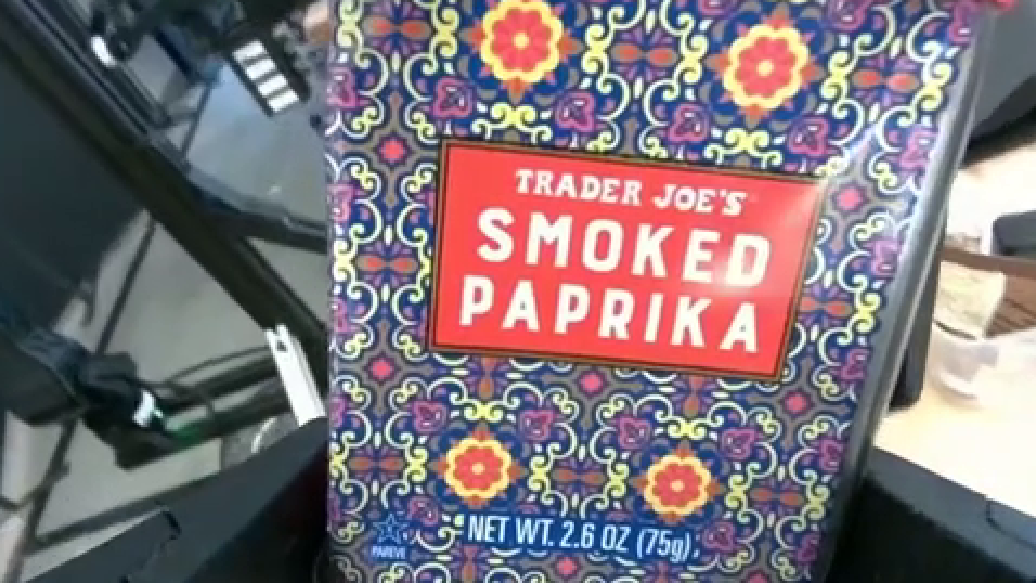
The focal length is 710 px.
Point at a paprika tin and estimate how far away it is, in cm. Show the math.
Pixel: (649, 126)
Edges: (332, 292), (911, 305)
Size in the image = √((911 − 332)² + (305 − 292)²) = 579 px
Physical size ≈ 5.8 cm
Distance from the camera = focal length × physical size / size in the image = 710 × 5.8 / 579 = 7.1 cm
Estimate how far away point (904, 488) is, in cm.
7.8
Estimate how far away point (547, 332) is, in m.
0.071
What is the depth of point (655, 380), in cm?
7.3
